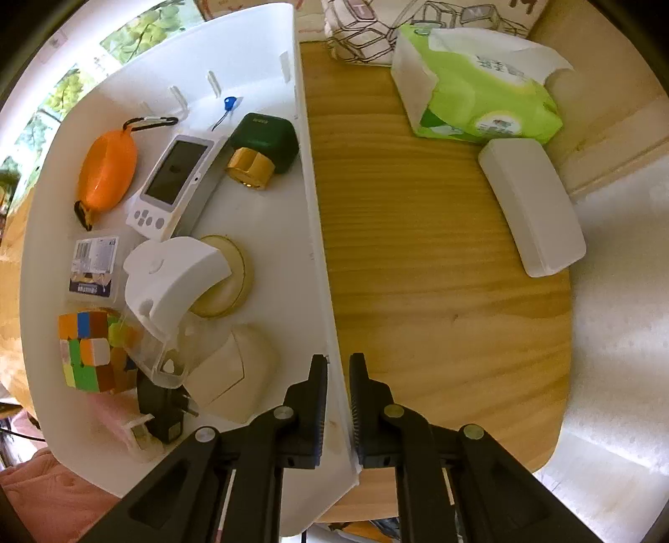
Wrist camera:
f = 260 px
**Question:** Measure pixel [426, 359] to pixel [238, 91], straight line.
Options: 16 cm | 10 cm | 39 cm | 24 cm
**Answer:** 24 cm

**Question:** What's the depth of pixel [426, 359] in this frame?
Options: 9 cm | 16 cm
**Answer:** 16 cm

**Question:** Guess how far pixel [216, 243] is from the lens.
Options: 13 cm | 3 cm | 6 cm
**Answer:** 13 cm

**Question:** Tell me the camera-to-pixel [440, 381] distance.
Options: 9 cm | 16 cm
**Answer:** 16 cm

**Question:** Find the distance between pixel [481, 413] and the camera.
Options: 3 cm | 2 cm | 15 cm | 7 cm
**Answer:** 15 cm

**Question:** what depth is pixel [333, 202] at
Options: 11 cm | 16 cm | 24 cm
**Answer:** 16 cm

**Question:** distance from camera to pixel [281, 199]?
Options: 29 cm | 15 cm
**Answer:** 15 cm

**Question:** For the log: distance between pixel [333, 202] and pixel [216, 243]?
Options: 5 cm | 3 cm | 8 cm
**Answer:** 8 cm

